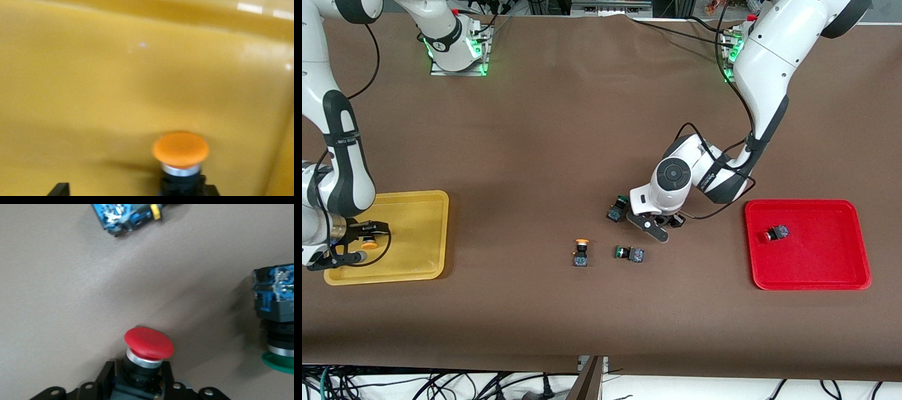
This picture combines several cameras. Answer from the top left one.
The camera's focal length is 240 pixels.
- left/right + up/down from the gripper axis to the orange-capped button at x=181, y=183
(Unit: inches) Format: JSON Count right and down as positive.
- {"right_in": 1.2, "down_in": 0.0}
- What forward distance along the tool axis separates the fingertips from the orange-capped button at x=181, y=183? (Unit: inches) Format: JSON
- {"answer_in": 0.3}
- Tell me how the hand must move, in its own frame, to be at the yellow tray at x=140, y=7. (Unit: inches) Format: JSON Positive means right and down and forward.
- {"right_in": 0.1, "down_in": -4.8, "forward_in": 0.2}
